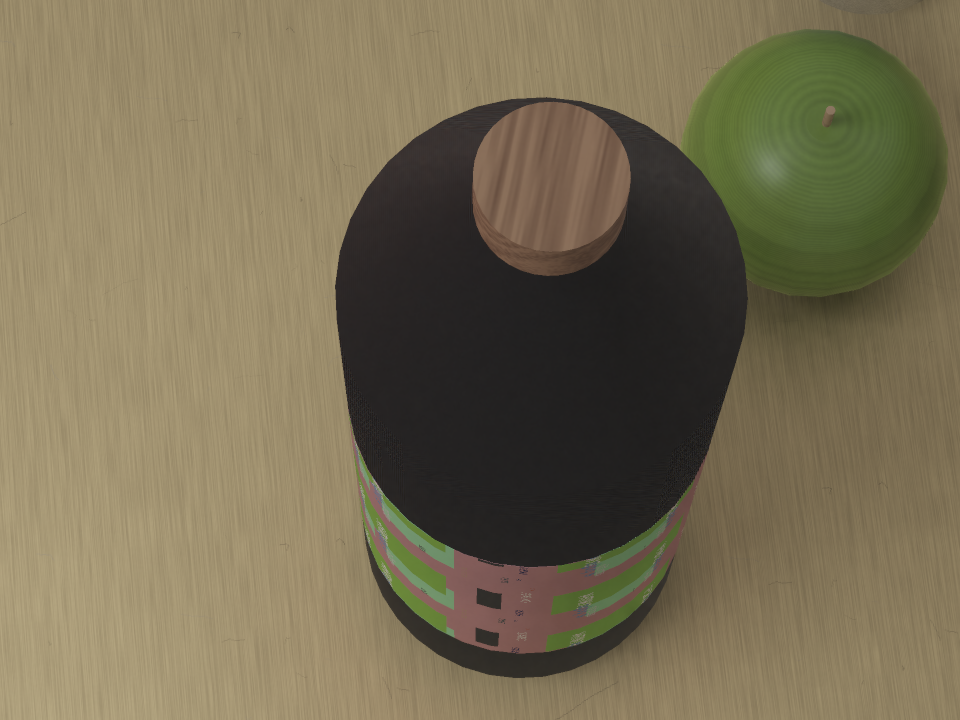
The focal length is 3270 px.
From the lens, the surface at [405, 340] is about 67 centimeters away.
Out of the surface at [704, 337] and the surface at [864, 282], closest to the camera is the surface at [704, 337].
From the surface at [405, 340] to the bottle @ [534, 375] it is 3 centimeters.
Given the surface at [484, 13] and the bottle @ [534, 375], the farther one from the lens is the surface at [484, 13].
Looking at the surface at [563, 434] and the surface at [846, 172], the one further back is the surface at [846, 172].
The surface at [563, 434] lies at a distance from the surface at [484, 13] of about 31 centimeters.
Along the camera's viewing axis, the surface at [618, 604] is 84 centimeters out.
